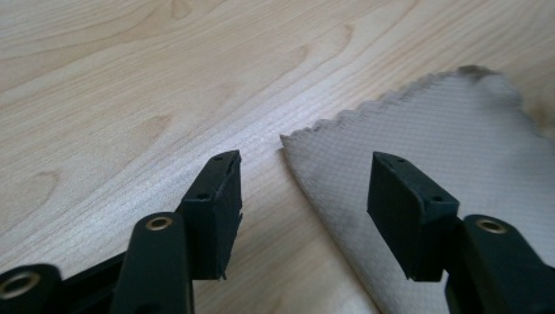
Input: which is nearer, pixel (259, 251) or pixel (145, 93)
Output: Pixel (259, 251).
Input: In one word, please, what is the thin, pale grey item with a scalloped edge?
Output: Cloth
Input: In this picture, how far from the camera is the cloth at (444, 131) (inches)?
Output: Roughly 5.9 in.
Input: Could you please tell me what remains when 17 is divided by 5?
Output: Dividing 17 by 5 leaves a remainder of 2.
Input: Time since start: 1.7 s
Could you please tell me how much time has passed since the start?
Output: 1.7 seconds
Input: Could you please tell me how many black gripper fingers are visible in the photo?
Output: Two gripper fingers
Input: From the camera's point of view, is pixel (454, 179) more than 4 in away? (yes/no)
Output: Yes.
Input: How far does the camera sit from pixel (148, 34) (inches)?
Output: Roughly 5.9 in.
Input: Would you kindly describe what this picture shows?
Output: A black two-fingered gripper is held over a pale grey cloth with a wavy edge, lying on a light wood-grain surface.
